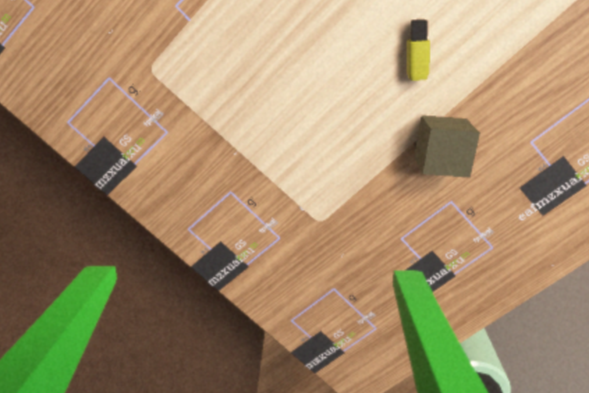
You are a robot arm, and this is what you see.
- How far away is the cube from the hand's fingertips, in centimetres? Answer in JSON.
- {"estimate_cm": 32.8}
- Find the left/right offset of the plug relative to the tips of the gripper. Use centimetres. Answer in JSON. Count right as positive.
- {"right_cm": 10.9}
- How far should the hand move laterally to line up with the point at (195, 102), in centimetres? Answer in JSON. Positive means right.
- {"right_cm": -8.3}
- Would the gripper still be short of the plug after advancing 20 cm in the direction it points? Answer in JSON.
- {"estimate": true}
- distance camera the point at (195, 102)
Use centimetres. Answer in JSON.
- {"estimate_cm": 45.5}
